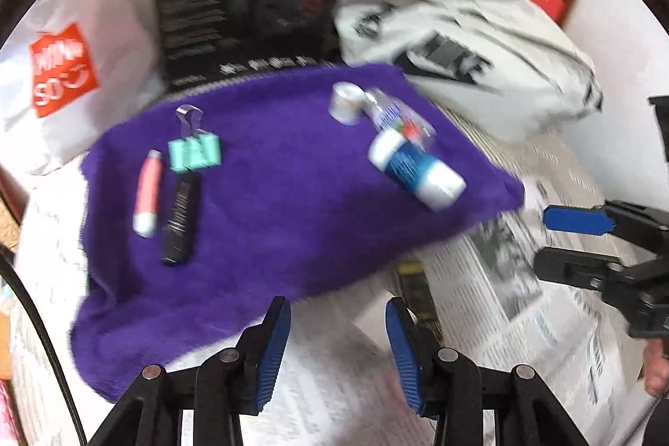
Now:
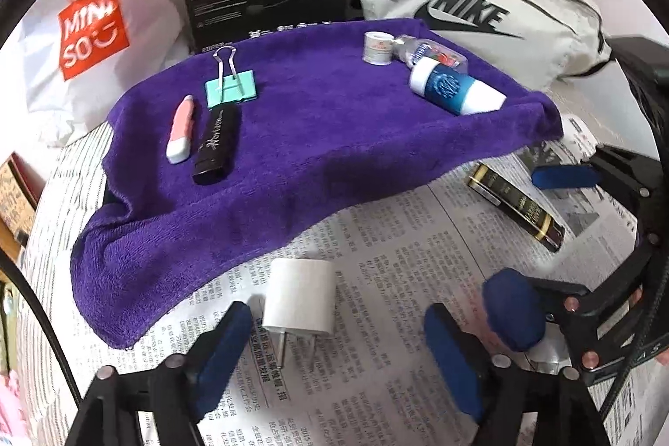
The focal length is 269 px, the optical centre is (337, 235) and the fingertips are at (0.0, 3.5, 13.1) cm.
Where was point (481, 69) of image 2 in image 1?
[448, 140]
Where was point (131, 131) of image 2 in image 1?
[102, 204]
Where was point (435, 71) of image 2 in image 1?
[397, 151]
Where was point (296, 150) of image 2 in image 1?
[252, 240]
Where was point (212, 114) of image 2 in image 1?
[178, 181]
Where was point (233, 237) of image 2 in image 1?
[196, 335]
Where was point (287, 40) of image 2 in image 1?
[256, 91]
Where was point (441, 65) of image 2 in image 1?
[405, 143]
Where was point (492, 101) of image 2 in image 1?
[450, 191]
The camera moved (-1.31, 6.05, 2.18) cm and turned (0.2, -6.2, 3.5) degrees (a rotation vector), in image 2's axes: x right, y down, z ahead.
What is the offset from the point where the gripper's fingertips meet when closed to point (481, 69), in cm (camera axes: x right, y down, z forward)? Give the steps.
Match in image 1: (448, 140)
Lens distortion: too large to triangulate
Estimated depth ≈ 20.1 cm
Right of the camera ≈ 14.3 cm
Down from the camera ≈ -16.4 cm
Offset = (right, down, depth) − fingertips = (14.3, -16.4, 20.1) − (0.0, 3.5, 13.1) = (14.3, -19.9, 7.0) cm
Between the fingers? no
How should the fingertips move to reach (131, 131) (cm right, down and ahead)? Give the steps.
Match in image 1: (102, 204)
Lens distortion: too large to triangulate
Estimated depth ≈ 15.1 cm
Right of the camera ≈ -16.0 cm
Down from the camera ≈ -8.1 cm
Offset = (right, down, depth) − fingertips = (-16.0, -8.1, 15.1) − (0.0, 3.5, 13.1) = (-16.0, -11.6, 2.0) cm
Between the fingers? no
